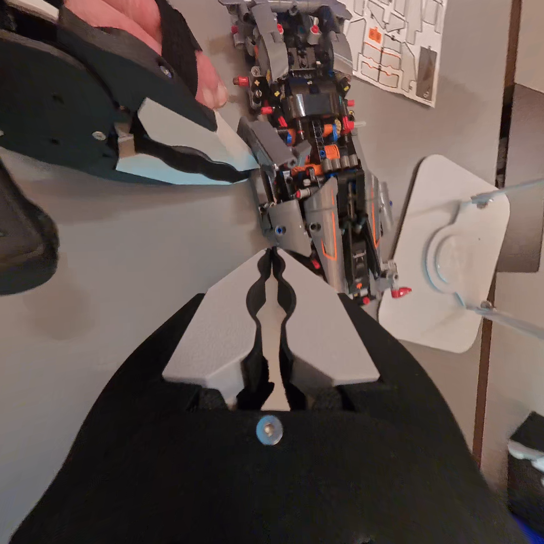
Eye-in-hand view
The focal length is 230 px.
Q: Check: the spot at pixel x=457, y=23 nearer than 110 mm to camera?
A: No
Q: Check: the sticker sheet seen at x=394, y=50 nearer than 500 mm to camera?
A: Yes
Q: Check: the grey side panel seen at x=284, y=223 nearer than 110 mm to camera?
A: No
